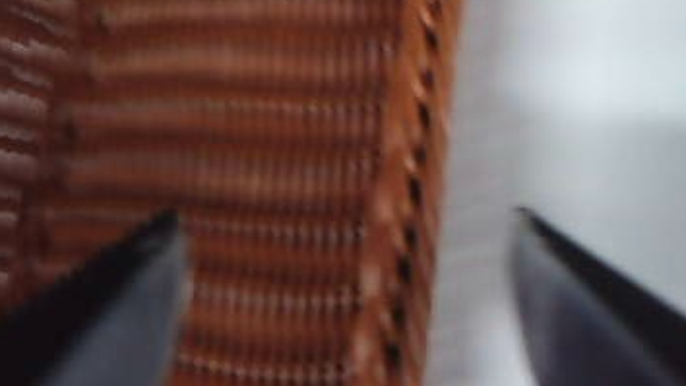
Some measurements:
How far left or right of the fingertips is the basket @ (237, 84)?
4.0 centimeters to the left
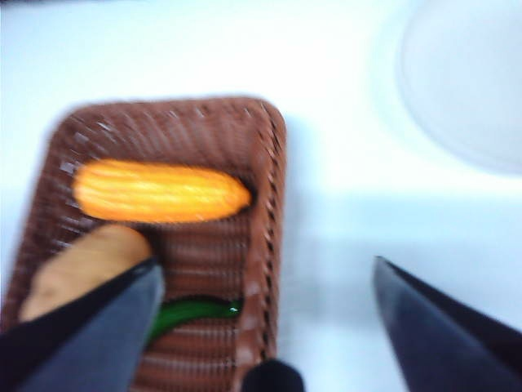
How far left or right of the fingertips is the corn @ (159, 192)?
8.0 centimeters to the left
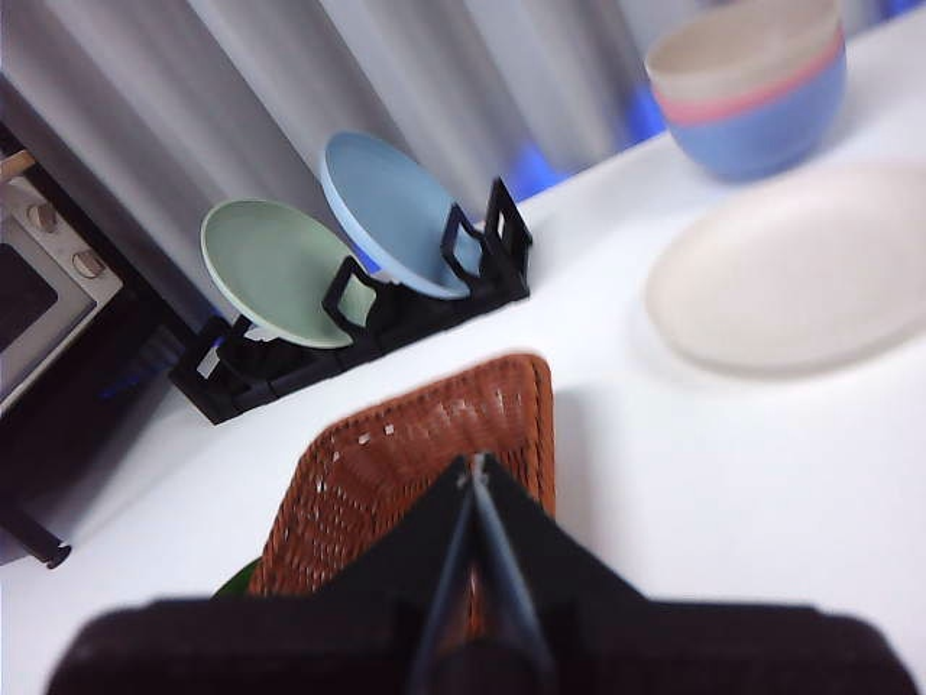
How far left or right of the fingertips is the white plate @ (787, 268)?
21.8 centimeters to the right
